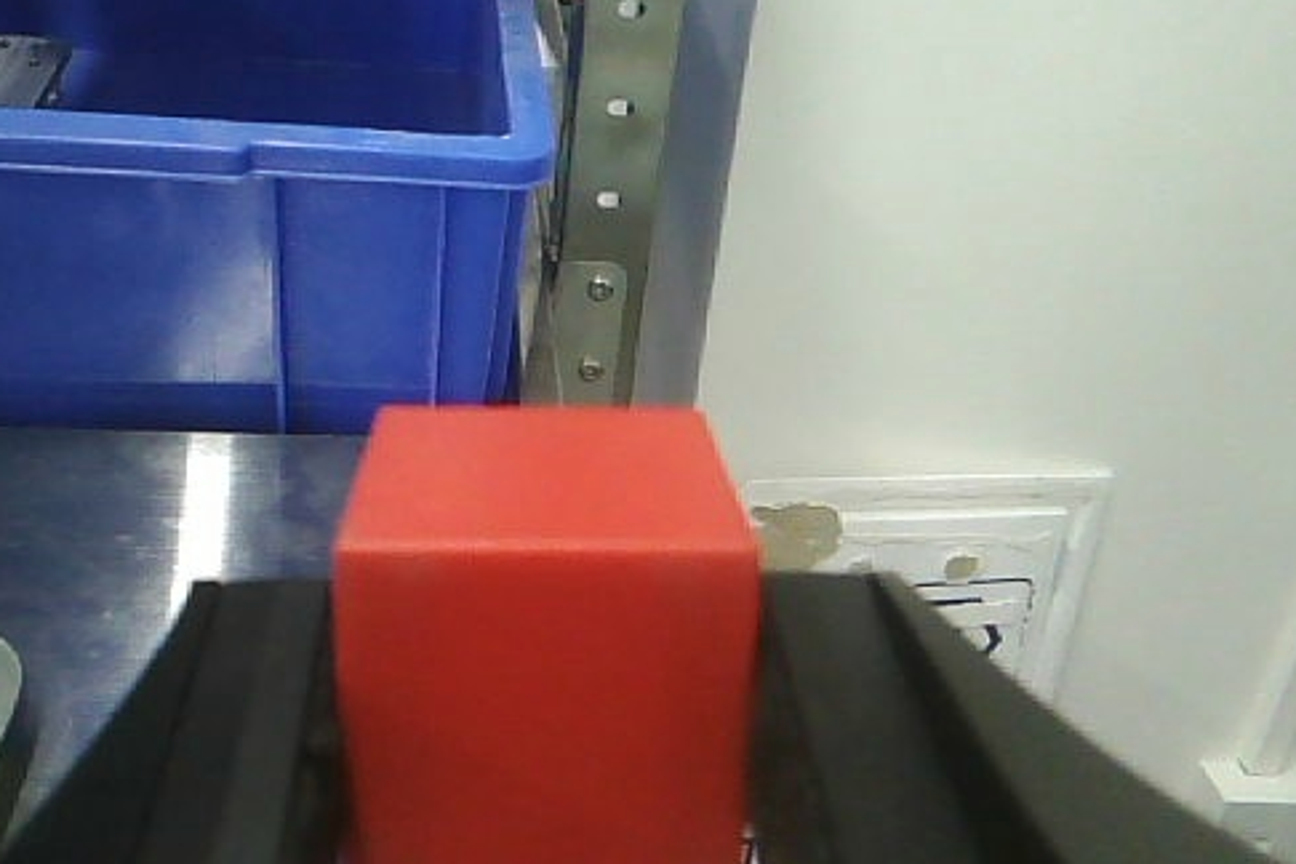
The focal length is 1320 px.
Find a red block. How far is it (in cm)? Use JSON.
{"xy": [550, 572], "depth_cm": 9.6}
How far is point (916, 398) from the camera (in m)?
0.846
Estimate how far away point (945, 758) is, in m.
0.087
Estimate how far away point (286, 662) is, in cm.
9.9
